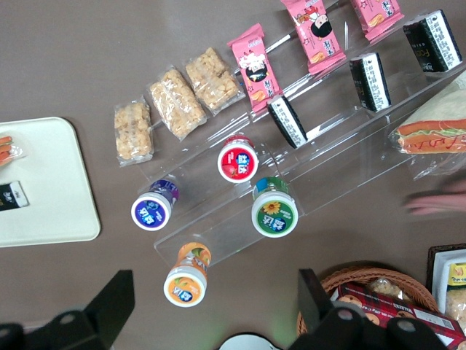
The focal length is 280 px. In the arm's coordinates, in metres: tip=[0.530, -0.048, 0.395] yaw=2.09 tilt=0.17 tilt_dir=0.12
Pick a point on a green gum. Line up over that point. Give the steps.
Green gum: pixel (274, 211)
Spot straight below the gripper: (240, 166)
Offset right in the picture ≈ 0.043 m
Offset up in the picture ≈ -0.038 m
Picture right, in the arm's axes = (cos(yaw), sin(yaw)) = (cos(2.09), sin(2.09)) = (-0.496, 0.868)
Picture up, in the arm's axes = (-sin(yaw), cos(yaw)) = (-0.868, -0.496)
Move = offset right · picture right + offset up · picture up = 0.043 · (-0.496, 0.868) + (-0.038) · (-0.868, -0.496) = (0.012, 0.056) m
Target = tip + move = (0.530, -0.048) + (0.012, 0.056) = (0.542, 0.008) m
Distance to move = √(0.012² + 0.056²) = 0.057 m
Lined up before the move (within 0.02 m)? 0.057 ≥ 0.02, so no
